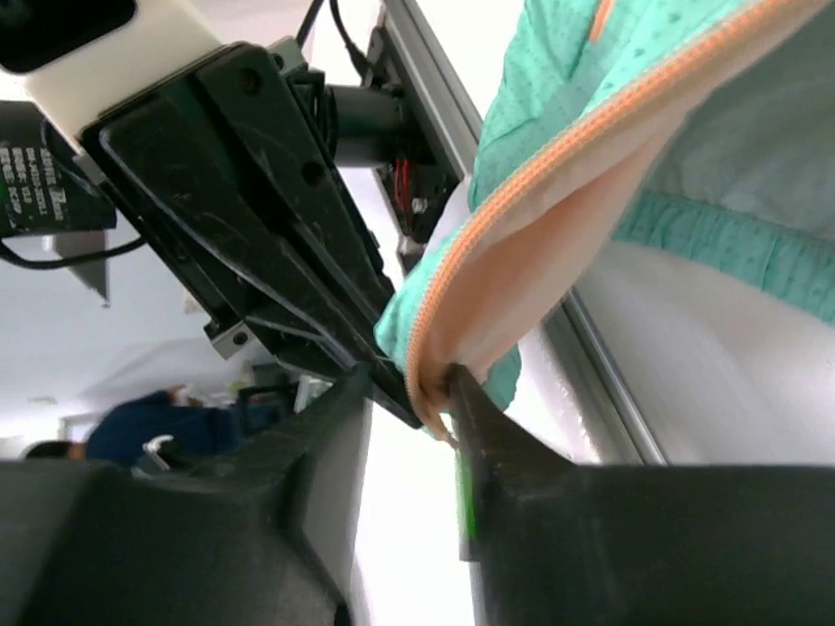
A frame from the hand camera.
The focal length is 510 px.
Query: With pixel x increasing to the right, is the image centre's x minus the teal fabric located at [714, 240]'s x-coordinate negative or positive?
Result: Negative.
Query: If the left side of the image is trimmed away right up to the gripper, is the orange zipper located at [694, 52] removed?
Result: No.
